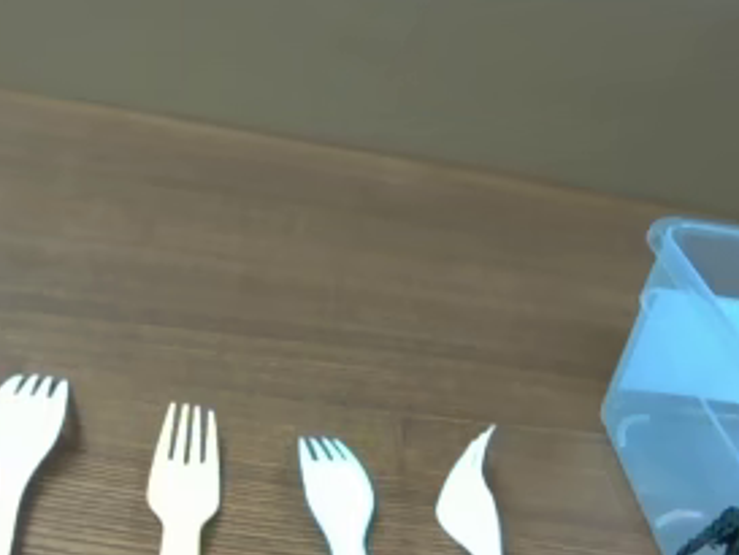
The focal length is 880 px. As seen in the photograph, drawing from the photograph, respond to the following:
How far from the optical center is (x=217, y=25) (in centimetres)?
57.3

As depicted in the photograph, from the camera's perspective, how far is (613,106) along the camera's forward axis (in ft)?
2.044

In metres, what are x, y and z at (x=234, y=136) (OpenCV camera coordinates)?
(-0.094, -0.097, 0.600)

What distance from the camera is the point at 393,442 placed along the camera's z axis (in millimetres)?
376

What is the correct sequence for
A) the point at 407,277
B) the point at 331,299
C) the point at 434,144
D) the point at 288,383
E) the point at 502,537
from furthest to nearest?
the point at 434,144 → the point at 407,277 → the point at 331,299 → the point at 288,383 → the point at 502,537

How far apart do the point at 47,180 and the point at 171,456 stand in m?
0.228

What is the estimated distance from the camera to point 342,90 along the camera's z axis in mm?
604

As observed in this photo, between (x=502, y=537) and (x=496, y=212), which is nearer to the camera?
(x=502, y=537)

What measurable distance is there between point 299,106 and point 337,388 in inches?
10.71

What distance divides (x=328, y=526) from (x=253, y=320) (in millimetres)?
131

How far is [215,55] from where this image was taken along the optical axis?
1.917ft

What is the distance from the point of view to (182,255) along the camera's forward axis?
0.459 metres

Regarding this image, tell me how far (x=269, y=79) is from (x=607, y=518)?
365 mm

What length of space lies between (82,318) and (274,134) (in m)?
0.259

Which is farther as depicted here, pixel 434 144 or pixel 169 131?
pixel 434 144

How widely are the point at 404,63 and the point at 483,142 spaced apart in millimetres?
83

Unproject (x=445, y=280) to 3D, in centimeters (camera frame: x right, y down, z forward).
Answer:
(4.2, 0.1, 50.2)

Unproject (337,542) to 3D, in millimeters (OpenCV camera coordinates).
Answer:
(-12, 95, 318)

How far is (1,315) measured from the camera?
0.383 meters

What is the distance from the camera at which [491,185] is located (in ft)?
2.062

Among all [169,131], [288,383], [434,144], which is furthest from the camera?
[434,144]

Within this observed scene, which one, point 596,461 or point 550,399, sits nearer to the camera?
point 596,461

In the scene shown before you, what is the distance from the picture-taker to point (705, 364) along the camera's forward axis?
33.6 cm
